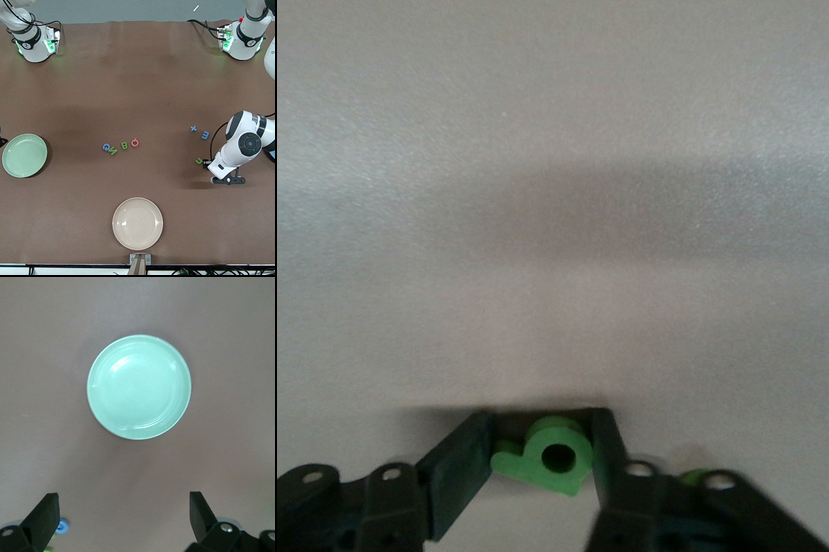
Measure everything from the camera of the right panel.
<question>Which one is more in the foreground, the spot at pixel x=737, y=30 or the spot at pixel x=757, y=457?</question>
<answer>spot at pixel x=737, y=30</answer>
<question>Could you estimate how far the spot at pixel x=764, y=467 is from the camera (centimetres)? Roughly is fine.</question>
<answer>16</answer>
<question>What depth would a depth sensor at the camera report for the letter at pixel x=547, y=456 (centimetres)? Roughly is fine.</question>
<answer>15</answer>
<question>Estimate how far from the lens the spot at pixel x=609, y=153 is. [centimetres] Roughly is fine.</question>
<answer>14</answer>
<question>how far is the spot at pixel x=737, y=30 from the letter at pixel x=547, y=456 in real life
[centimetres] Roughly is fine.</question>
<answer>15</answer>
